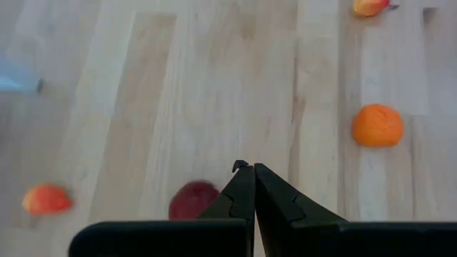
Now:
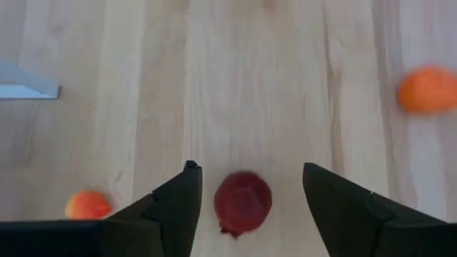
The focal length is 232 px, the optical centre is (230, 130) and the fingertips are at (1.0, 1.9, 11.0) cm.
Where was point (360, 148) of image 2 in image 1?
[316, 170]
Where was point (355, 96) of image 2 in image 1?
[315, 124]
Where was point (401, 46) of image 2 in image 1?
[360, 84]
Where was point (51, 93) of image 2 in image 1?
[31, 86]
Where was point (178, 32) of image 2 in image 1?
[162, 47]
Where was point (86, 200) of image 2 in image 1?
[46, 193]
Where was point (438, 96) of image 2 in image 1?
[384, 131]
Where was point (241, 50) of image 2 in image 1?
[218, 71]
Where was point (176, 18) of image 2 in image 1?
[162, 35]
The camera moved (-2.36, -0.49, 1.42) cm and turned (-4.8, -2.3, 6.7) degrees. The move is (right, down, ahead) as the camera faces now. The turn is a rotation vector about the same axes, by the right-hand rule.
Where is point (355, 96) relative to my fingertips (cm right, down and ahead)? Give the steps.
Same point in image 1: (315, 124)
Lens distortion: small
Without the rotation = (315, 124) rotated by (4.8, 2.3, -6.7) degrees = (324, 94)
Disparity in x = 324 − 355 = -31 px
Pixels from centre = 324 − 230 = 94 px
Depth = (focal length × move right − pixels from centre × move ahead) ÷ disparity = (232 × (-2.36) − 94 × 1.42) ÷ (-31) = (-547.52 − 133.48) ÷ (-31) = -681 ÷ (-31) = 22.0 cm
Right of the camera ≈ 12.0 cm
Down from the camera ≈ -3.3 cm
From the fingertips = (right, down, depth) − fingertips = (12.0, -3.3, 22.0) − (1.0, 1.9, 11.0) = (11.0, -5.2, 11.0) cm
Between the fingers? no
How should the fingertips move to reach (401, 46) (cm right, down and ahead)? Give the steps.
Same point in image 1: (360, 84)
Lens distortion: small
Without the rotation = (360, 84) rotated by (4.8, 2.3, -6.7) degrees = (368, 46)
Disparity in x = 368 − 401 = -33 px
Pixels from centre = 368 − 230 = 138 px
Depth = (focal length × move right − pixels from centre × move ahead) ÷ disparity = (232 × (-2.36) − 138 × 1.42) ÷ (-33) = (-547.52 − 195.96) ÷ (-33) = -743.48 ÷ (-33) = 22.5 cm
Right of the camera ≈ 16.9 cm
Down from the camera ≈ -8.4 cm
From the fingertips = (right, down, depth) − fingertips = (16.9, -8.4, 22.5) − (1.0, 1.9, 11.0) = (15.9, -10.3, 11.5) cm
Between the fingers? no
